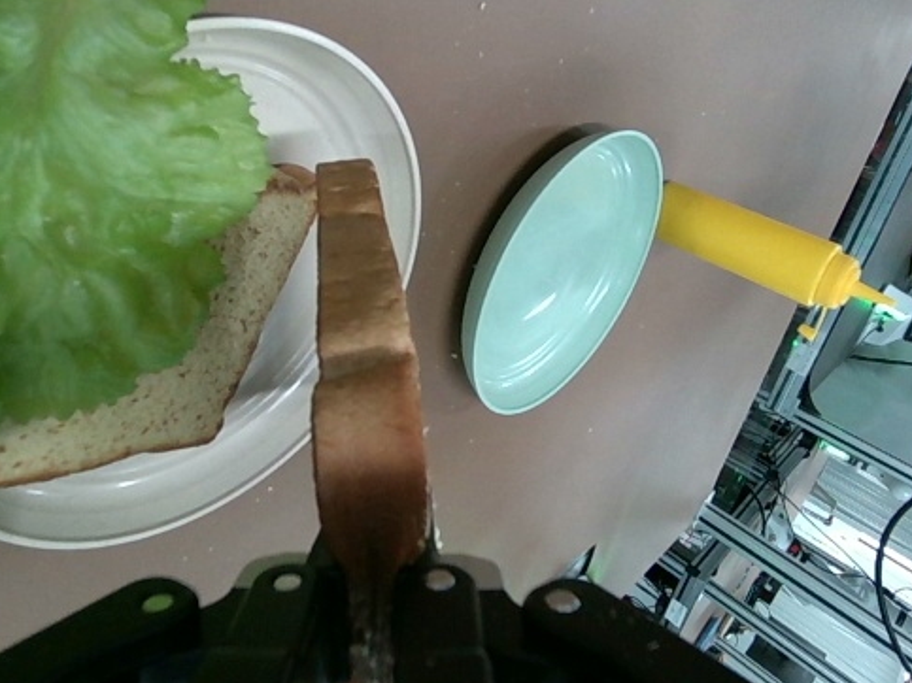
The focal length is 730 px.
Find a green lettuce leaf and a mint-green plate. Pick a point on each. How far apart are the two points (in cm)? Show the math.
Green lettuce leaf: at (33, 174), depth ≈ 17.1 cm
Mint-green plate: at (565, 249), depth ≈ 50.2 cm
Difference across the image ≈ 18.8 cm
Depth difference = 50.2 − 17.1 = 33.1 cm
Distance = √(difference across the image² + depth difference²) = √(18.8² + 33.1²) = 38.1 cm
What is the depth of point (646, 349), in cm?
75.8
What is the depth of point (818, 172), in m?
1.015
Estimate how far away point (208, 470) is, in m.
0.310
